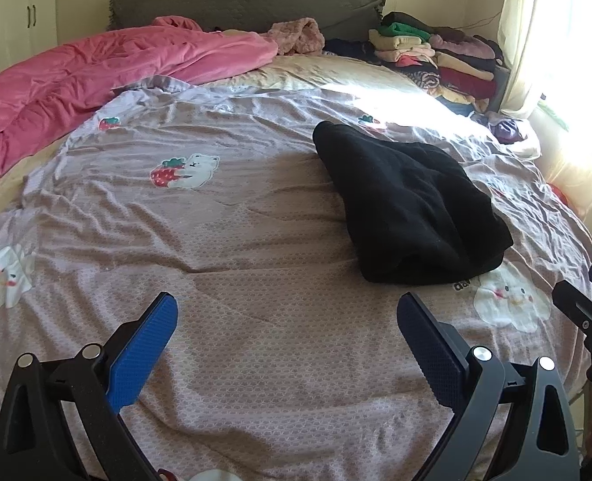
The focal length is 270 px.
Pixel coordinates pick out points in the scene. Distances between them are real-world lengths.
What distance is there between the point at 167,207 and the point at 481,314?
35.8 centimetres

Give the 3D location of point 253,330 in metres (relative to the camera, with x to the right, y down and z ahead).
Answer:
(-0.031, 0.069, 0.198)

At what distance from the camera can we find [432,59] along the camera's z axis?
1338 mm

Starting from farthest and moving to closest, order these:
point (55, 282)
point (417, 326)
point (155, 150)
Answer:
1. point (155, 150)
2. point (55, 282)
3. point (417, 326)

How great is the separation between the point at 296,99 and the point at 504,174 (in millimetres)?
506

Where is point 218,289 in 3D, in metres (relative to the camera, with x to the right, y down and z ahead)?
(-0.064, 0.042, 0.217)

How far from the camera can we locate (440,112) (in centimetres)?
76.7

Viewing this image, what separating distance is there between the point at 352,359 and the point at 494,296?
7.24 inches

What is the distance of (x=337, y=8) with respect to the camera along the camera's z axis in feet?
4.744

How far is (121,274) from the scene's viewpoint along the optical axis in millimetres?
203

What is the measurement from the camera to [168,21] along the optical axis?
3.040 ft

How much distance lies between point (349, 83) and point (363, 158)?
79.6 centimetres

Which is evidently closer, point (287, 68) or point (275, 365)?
point (275, 365)

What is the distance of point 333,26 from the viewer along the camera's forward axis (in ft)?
5.019

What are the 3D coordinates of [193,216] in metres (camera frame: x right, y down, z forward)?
(-0.108, -0.025, 0.273)

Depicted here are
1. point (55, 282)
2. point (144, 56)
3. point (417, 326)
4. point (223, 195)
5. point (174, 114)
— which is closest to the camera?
point (417, 326)

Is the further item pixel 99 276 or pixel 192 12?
pixel 192 12

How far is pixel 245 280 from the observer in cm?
22.7

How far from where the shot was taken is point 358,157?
0.898ft

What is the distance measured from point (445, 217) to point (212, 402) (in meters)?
0.256

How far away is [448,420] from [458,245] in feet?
0.534

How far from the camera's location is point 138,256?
219 millimetres

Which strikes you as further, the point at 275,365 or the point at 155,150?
the point at 155,150
